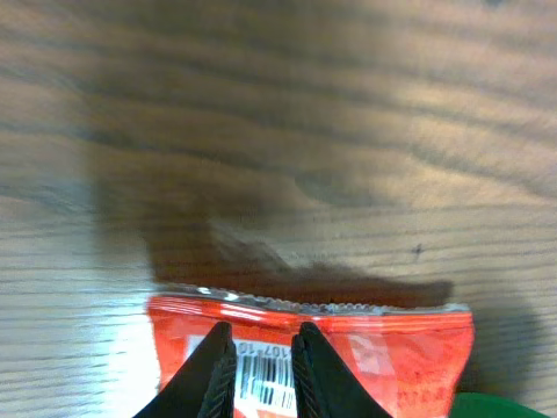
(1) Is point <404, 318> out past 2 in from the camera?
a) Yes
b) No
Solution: a
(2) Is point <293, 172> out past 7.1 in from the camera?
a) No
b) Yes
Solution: a
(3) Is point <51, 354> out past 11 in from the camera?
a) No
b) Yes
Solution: a
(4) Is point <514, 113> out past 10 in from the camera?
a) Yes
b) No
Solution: b
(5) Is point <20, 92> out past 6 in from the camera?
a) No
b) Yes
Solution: a
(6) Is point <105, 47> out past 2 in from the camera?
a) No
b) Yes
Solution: b
